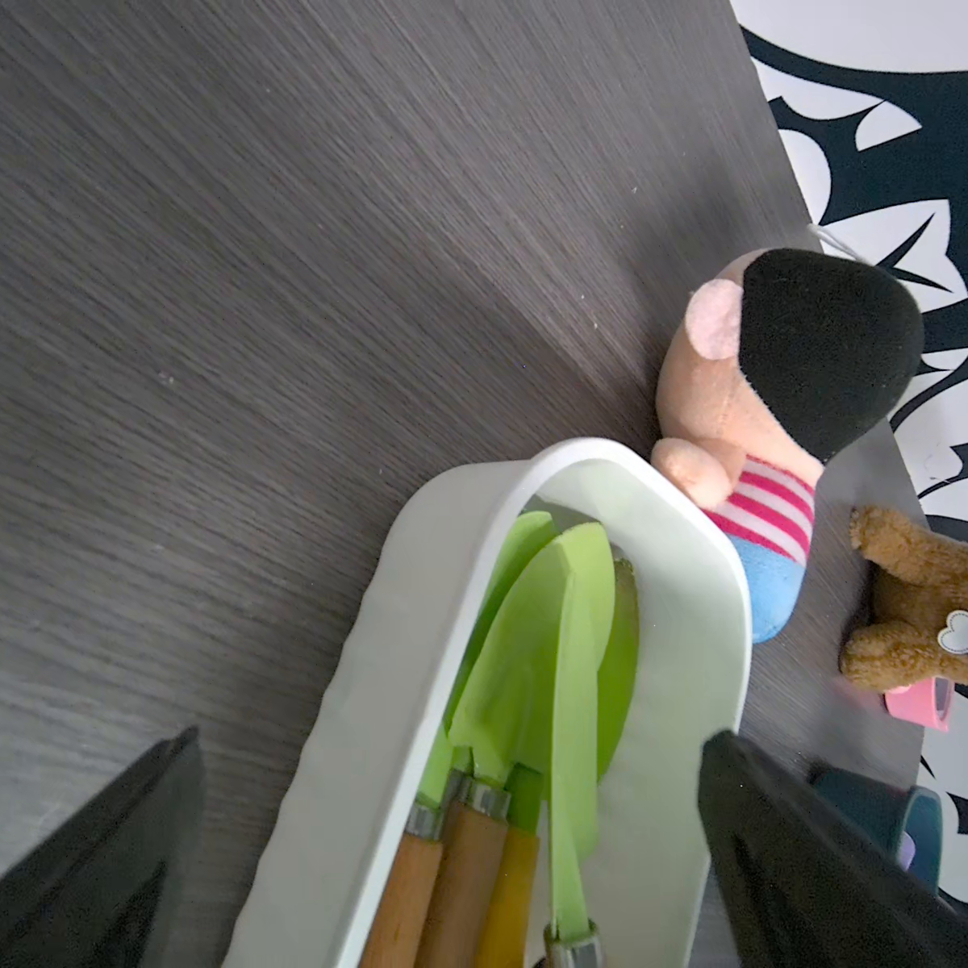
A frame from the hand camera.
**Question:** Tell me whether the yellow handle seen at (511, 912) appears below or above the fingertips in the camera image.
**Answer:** The yellow handle seen at (511, 912) appears below the fingertips in the camera image.

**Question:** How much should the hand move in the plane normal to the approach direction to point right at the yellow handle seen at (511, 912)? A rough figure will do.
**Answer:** Go 2 centimeters to the right and 11 centimeters down.

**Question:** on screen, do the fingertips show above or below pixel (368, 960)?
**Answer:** In the photo, the fingertips are above pixel (368, 960).

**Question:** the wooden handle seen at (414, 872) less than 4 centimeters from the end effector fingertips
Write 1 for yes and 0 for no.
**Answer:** 0

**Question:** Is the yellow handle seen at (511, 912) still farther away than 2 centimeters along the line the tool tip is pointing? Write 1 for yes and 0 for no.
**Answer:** 1

